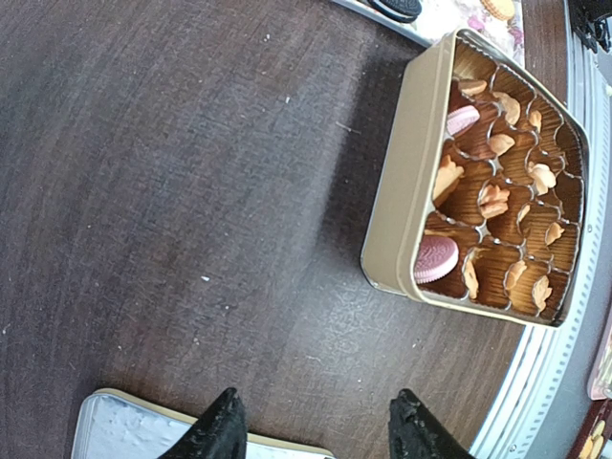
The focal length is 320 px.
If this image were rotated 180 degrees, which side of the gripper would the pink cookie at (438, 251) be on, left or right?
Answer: left
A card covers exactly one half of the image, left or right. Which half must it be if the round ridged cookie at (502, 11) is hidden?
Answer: right
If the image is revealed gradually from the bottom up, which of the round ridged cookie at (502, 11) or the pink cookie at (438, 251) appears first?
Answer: the pink cookie
